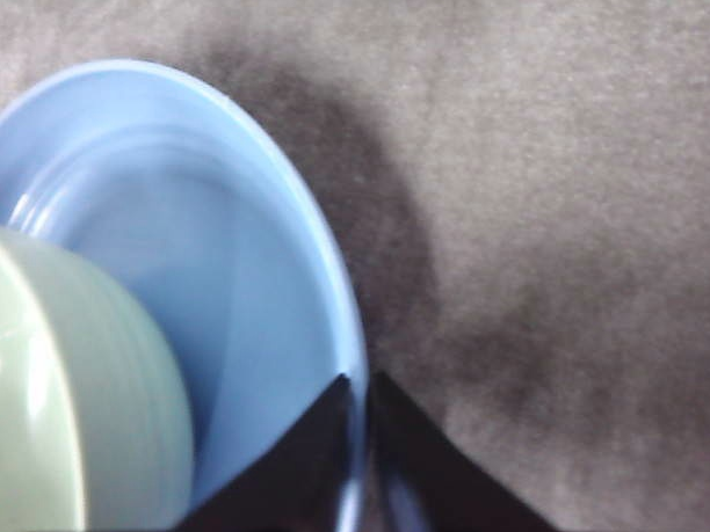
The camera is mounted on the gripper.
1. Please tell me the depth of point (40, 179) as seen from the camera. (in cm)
About 18.6 cm from the camera.
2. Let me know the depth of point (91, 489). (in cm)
10.7 cm, roughly.
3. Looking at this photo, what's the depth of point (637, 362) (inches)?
Close to 4.1 in.
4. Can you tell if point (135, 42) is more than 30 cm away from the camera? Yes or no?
no
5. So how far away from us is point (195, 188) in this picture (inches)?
About 6.5 in from the camera.
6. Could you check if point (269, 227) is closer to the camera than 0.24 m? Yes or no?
yes
